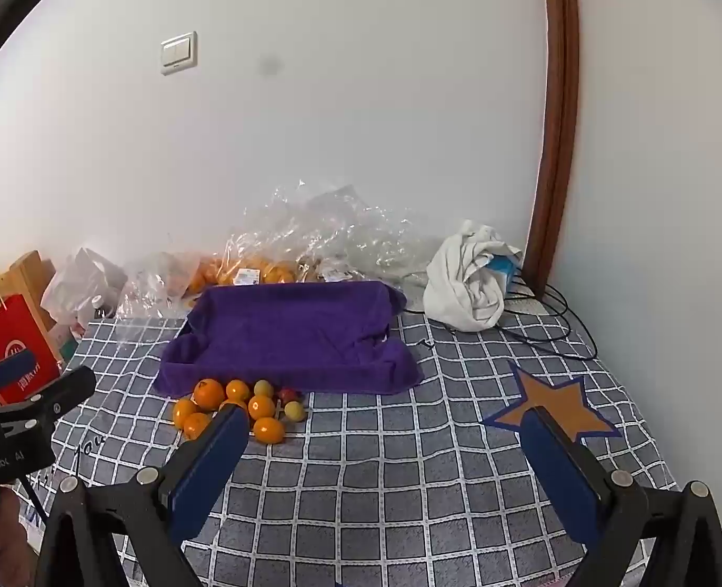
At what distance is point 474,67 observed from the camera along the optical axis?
0.517 meters

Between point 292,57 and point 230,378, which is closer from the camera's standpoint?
point 230,378

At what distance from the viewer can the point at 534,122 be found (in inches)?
22.34

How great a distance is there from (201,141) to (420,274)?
552mm

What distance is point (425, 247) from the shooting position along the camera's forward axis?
2.102 feet

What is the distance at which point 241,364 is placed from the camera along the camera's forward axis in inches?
17.47

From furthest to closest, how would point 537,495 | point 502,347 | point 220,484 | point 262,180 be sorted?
point 262,180
point 502,347
point 537,495
point 220,484

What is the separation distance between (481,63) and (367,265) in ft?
1.628

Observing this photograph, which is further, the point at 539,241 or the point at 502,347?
the point at 539,241

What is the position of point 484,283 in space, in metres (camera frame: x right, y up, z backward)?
(0.216, 0.019, -0.540)

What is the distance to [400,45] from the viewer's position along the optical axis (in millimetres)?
499

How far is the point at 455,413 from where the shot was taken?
1.179ft

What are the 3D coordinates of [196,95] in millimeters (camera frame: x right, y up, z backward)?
(-357, 424, -528)

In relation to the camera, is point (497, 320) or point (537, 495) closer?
point (537, 495)

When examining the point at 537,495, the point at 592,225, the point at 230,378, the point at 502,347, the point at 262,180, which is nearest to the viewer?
the point at 537,495

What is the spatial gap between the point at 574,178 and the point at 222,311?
2.475 ft

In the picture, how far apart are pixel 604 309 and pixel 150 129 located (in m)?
1.020

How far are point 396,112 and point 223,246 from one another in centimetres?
45.5

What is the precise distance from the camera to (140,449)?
30.5cm

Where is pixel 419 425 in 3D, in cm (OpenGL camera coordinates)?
(6.8, -15.5, -35.3)

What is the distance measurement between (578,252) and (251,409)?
66.2cm

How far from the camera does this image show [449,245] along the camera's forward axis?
0.550m

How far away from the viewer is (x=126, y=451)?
0.982 feet
